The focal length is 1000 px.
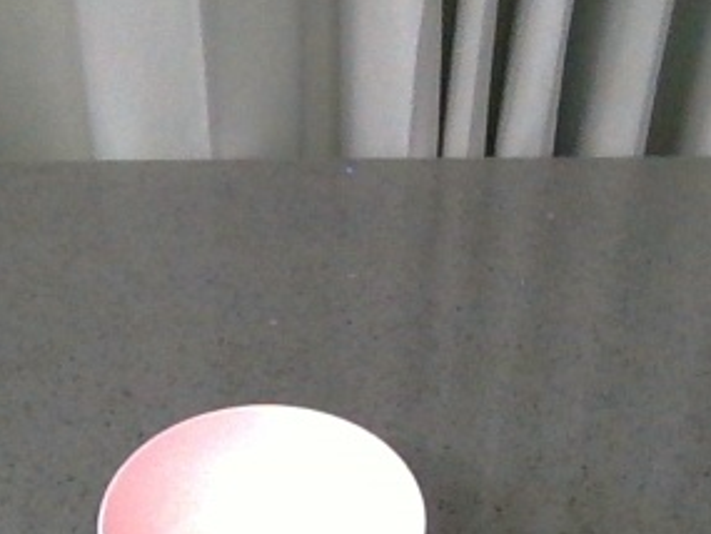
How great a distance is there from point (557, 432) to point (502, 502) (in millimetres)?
55

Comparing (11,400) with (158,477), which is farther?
(11,400)

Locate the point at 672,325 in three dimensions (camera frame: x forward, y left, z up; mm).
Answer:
(542, -168, -32)

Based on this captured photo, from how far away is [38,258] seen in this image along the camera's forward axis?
1.876 ft

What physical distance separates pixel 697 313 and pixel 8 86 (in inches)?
18.91

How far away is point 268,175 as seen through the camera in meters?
0.637

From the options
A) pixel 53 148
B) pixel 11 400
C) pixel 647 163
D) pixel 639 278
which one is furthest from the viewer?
pixel 53 148

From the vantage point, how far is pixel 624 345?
20.68 inches

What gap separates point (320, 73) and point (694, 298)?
0.294 meters

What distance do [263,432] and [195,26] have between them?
0.358 m

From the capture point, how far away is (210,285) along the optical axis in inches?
21.89

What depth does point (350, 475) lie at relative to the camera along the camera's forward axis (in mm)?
387

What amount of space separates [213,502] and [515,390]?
0.171m

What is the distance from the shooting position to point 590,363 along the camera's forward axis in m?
0.512

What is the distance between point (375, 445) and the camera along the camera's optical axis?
0.383 meters

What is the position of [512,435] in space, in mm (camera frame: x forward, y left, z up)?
(464, -72, -78)

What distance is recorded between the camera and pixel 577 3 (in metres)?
0.702

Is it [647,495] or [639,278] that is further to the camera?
[639,278]

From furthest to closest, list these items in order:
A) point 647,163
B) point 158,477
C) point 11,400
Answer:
point 647,163 > point 11,400 > point 158,477

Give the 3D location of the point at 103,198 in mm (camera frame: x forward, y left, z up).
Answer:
(615, 158, 43)

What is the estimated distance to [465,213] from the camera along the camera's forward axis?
0.618 meters

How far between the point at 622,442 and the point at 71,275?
0.310 meters

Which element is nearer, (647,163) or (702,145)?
(647,163)
